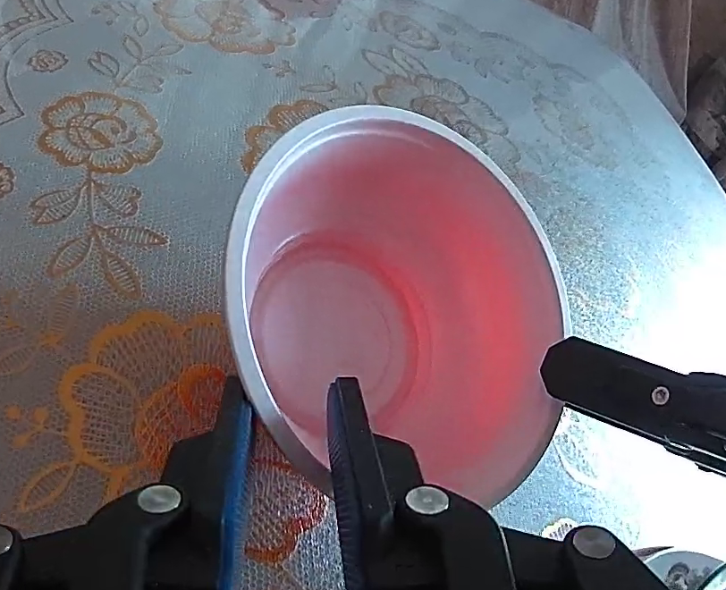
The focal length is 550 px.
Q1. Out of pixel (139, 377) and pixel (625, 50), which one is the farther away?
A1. pixel (625, 50)

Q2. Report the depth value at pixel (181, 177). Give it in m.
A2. roughly 0.222 meters

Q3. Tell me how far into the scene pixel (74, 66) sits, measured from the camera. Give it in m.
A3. roughly 0.230 meters

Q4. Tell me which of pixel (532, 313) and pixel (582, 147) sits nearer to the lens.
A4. pixel (532, 313)

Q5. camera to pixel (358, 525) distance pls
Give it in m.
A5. roughly 0.081 meters

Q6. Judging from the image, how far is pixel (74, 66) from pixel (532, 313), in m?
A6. roughly 0.239 meters

